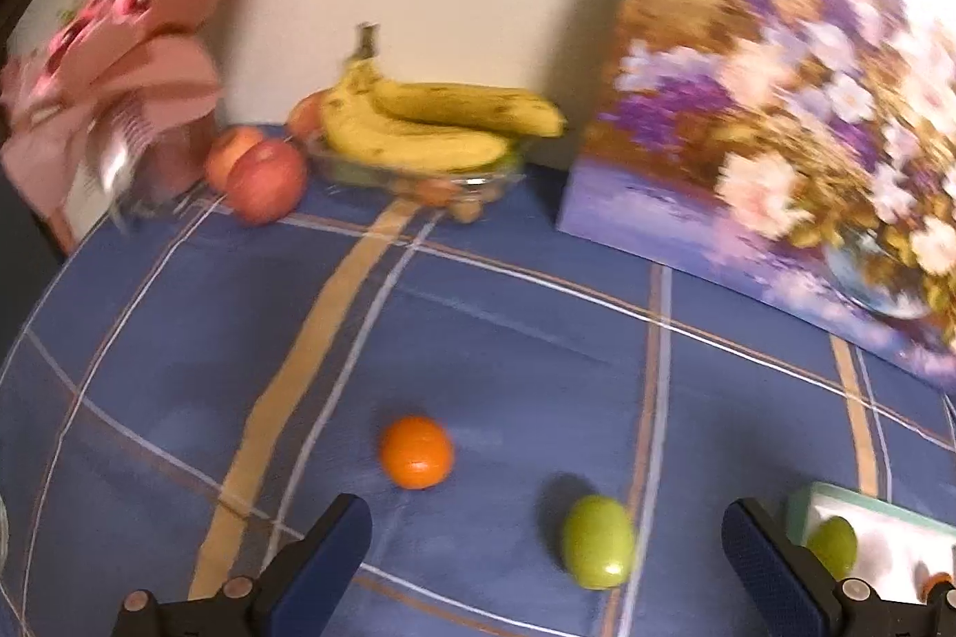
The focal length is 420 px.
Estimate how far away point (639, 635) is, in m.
0.198
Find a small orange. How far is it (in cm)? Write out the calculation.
Location: (415, 449)
Edges: (416, 416), (416, 489)
Apparent span = 489 - 416 = 73 px
Real span: about 3.7 cm
Distance from the camera = focal length * real span / apparent span = 420 * 3.7 / 73 = 21.3 cm
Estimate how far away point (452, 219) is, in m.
0.329
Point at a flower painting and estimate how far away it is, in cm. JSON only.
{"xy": [817, 132], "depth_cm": 23.4}
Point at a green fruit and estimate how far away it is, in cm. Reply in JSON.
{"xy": [598, 536], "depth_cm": 19.3}
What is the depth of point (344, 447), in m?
0.220
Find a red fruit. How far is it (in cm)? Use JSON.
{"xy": [266, 185], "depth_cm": 26.4}
